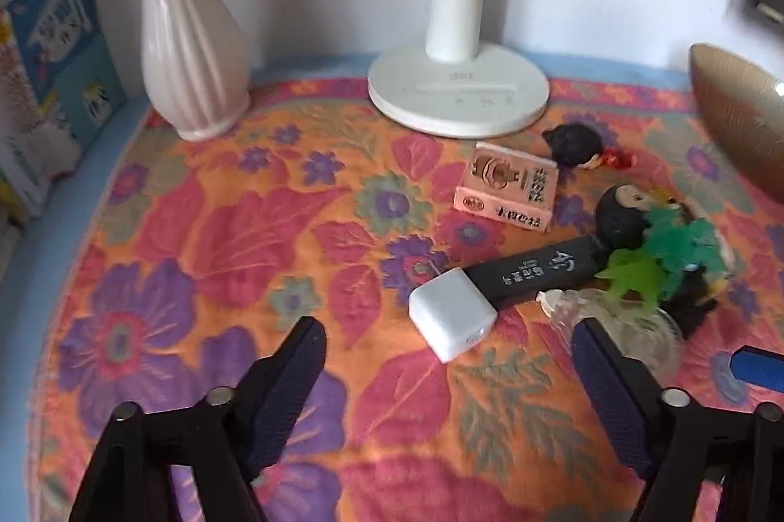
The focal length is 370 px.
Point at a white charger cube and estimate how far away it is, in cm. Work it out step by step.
Location: (451, 313)
Endpoints: (421, 333), (480, 293)
Apparent span = √((480 − 421)² + (333 − 293)²) = 71 px
Actual span ≈ 3.0 cm
Depth = focal length × actual span ÷ apparent span = 370 × 3.0 ÷ 71 = 15.6 cm
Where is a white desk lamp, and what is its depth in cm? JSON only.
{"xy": [461, 87], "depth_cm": 28.2}
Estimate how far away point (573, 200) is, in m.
0.226
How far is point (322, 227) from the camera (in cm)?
19.8
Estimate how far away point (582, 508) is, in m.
0.111
